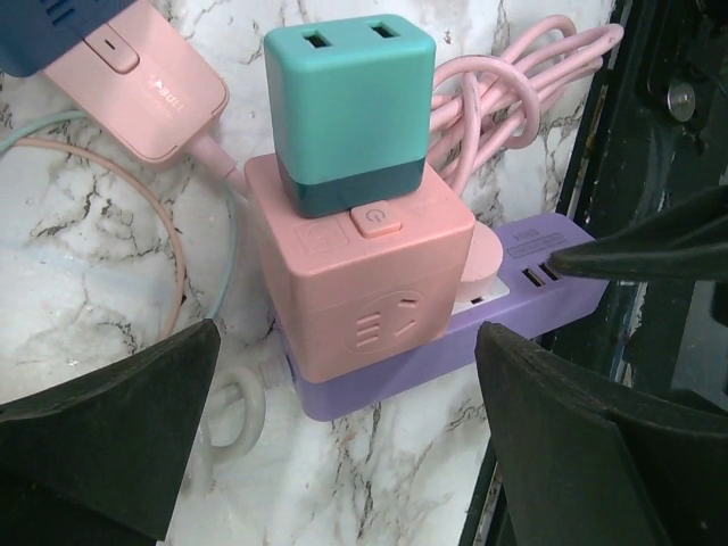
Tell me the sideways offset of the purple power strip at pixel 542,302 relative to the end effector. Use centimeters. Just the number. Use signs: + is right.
8.3

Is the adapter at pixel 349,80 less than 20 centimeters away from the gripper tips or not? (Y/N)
Y

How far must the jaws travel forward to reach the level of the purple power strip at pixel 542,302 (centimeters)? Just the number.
3.6

